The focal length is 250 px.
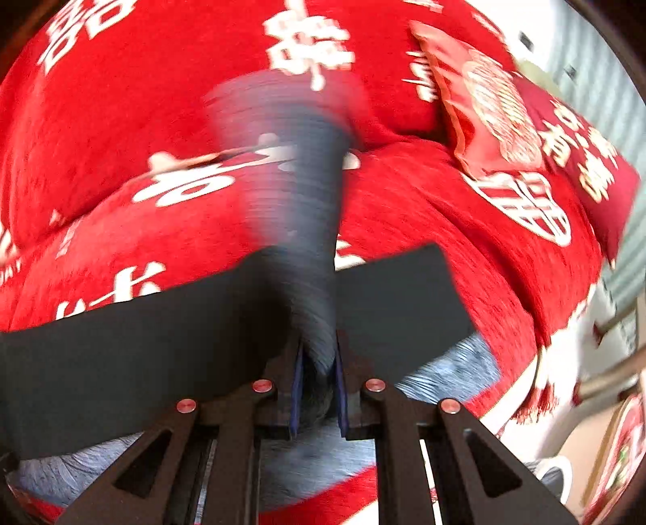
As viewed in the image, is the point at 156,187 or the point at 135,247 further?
the point at 156,187

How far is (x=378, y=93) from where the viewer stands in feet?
1.298

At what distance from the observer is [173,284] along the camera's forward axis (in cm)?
20.0

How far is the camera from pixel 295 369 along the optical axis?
0.086 metres

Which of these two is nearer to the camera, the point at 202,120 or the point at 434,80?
the point at 202,120

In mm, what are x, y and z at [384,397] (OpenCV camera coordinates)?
(21, 38, 70)

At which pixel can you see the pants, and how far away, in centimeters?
(121, 343), 14.2 centimeters

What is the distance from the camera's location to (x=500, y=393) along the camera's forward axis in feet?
0.571

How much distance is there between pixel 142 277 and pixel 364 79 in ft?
1.635

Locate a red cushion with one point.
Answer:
[505,109]

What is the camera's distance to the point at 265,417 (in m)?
0.066

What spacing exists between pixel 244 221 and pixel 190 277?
9.0 centimetres

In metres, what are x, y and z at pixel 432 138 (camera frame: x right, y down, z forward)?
(0.273, -0.325, 0.480)

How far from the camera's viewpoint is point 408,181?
1.254ft

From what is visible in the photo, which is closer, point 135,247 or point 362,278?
point 362,278

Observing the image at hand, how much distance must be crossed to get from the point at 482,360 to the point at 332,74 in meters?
0.475

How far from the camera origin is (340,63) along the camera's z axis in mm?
335

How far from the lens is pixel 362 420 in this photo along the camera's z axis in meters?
0.065

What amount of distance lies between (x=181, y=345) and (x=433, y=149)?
1.839 feet
